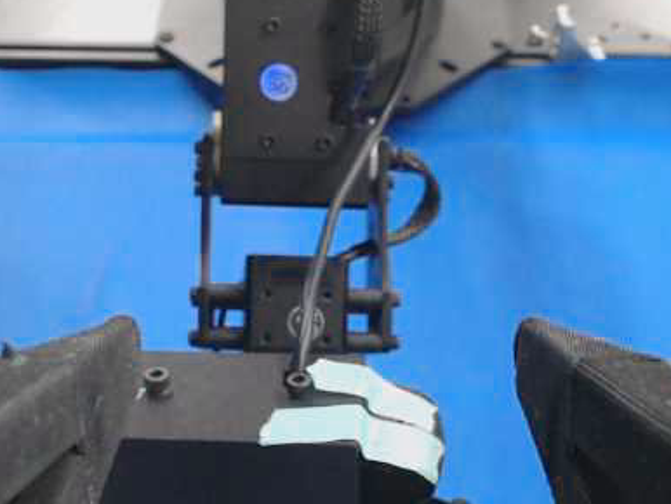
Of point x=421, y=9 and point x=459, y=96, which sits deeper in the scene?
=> point x=459, y=96
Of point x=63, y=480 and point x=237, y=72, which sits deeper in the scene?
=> point x=237, y=72
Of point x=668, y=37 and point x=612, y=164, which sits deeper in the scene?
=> point x=668, y=37
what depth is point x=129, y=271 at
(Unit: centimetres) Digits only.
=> 52.4
